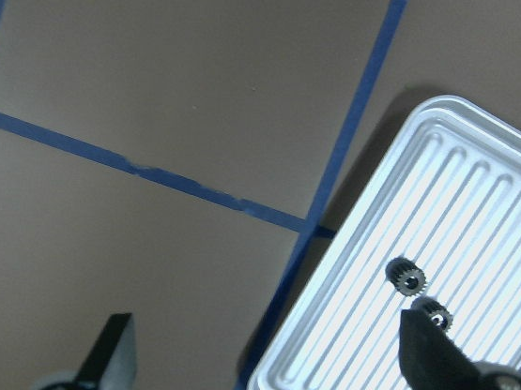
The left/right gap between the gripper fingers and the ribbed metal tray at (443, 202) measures 13.3cm to the right.
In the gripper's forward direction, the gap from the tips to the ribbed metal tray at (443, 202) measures 14.3cm.
